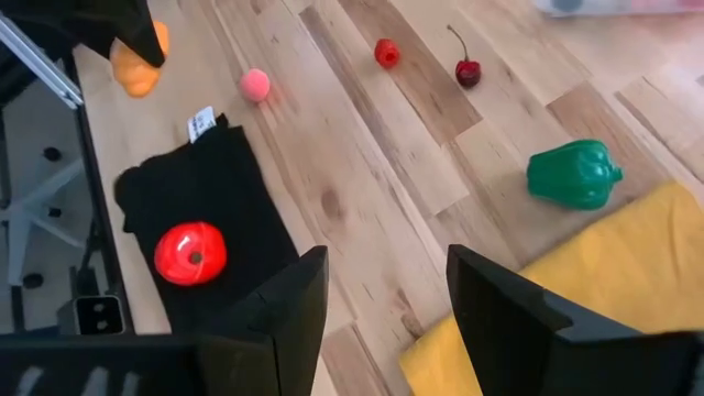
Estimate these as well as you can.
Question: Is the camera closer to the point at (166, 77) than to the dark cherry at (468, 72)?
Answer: No.

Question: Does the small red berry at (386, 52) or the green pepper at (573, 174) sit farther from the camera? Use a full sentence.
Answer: In terms of distance to the camera, between the small red berry at (386, 52) and the green pepper at (573, 174) the larger belongs to the small red berry.

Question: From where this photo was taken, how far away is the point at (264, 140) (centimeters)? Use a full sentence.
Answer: The distance between the lens and the point at (264, 140) is 37.3 cm.

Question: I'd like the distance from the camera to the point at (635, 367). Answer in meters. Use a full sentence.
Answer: The z-distance from the camera to the point at (635, 367) is 0.043 m.

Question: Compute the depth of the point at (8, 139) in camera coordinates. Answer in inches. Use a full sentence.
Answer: The camera sees the point at (8, 139) at a depth of 75.9 in.

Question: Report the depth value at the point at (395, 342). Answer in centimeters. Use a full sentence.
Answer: The point at (395, 342) lies at roughly 28.4 cm from the camera.

